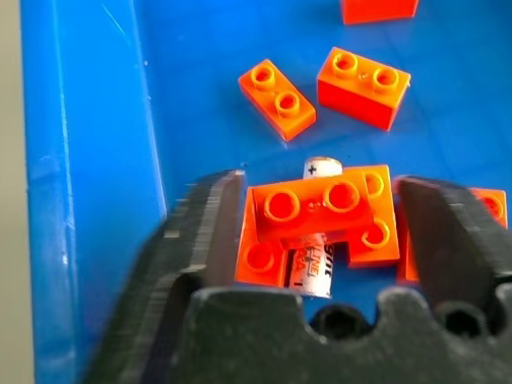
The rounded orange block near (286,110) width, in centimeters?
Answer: 1.6
